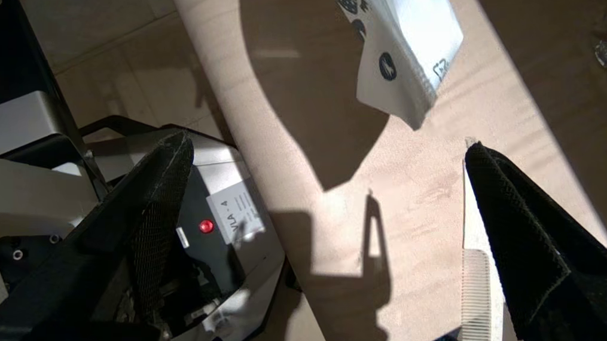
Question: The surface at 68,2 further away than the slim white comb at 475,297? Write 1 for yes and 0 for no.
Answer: 1

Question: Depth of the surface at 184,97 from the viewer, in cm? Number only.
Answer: 111.0

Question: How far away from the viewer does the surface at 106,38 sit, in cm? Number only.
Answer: 114.4

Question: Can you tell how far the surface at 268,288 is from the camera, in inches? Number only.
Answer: 29.2

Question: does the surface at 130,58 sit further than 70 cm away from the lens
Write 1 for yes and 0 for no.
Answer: 1

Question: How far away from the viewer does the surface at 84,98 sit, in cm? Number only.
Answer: 111.8

